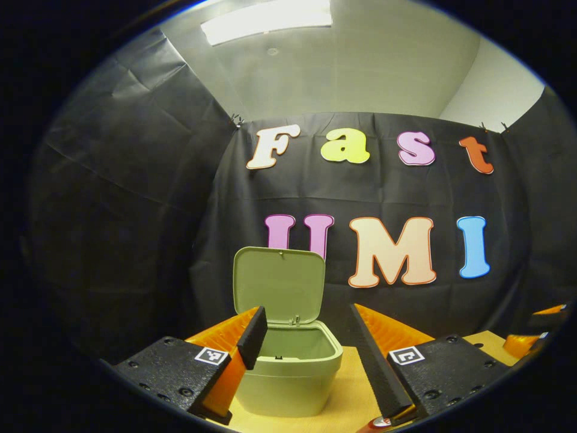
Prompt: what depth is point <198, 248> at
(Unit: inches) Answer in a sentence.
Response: Point <198, 248> appears at a camera distance of 32.0 inches.

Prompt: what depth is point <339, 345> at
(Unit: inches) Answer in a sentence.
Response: Point <339, 345> appears at a camera distance of 9.5 inches.

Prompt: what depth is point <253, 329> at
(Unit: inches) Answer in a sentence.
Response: Point <253, 329> appears at a camera distance of 4.5 inches.

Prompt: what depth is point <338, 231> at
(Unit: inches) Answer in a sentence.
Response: Point <338, 231> appears at a camera distance of 27.5 inches.

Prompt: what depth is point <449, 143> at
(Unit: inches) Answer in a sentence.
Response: Point <449, 143> appears at a camera distance of 25.2 inches.

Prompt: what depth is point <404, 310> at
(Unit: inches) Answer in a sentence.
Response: Point <404, 310> appears at a camera distance of 21.3 inches.

